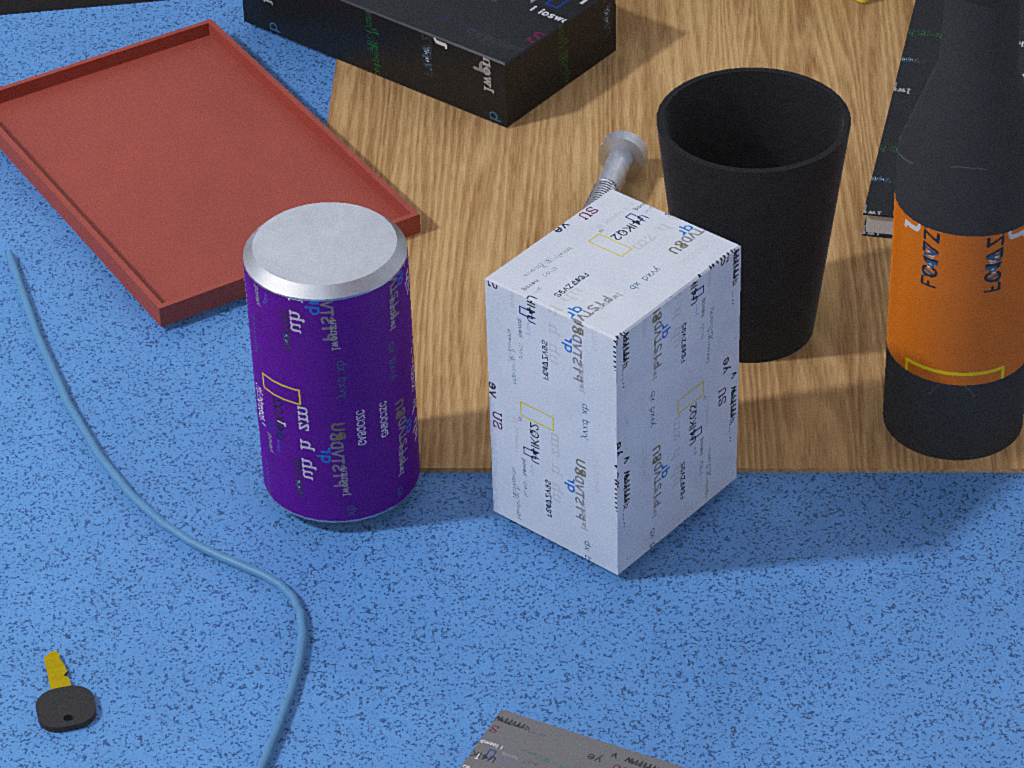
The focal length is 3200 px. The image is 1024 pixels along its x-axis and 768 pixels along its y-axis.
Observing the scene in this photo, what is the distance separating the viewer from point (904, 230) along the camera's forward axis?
4.275 ft

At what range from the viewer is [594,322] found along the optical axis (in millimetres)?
1236

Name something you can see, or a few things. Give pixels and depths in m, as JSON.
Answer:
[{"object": "bolt", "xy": [618, 162], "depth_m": 1.511}, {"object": "cup", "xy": [760, 200], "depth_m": 1.347}]

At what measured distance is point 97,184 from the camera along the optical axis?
60.36 inches

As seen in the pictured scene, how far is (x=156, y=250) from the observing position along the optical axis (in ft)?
4.88

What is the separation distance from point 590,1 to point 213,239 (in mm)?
236

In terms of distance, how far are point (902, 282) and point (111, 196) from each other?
410 millimetres

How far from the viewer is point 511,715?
120.0cm

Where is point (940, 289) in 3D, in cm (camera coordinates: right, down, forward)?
(17.4, -3.8, 130.3)

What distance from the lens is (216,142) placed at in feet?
5.12

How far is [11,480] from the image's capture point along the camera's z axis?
4.475 feet

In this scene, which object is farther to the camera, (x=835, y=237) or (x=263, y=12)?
(x=263, y=12)

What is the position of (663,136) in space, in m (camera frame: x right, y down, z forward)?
(0.064, -0.105, 1.360)

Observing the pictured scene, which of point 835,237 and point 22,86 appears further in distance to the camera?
point 22,86

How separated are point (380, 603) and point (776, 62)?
0.44 meters

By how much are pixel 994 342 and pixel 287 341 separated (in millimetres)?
291

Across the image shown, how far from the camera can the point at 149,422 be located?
1393 millimetres

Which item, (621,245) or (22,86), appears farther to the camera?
(22,86)
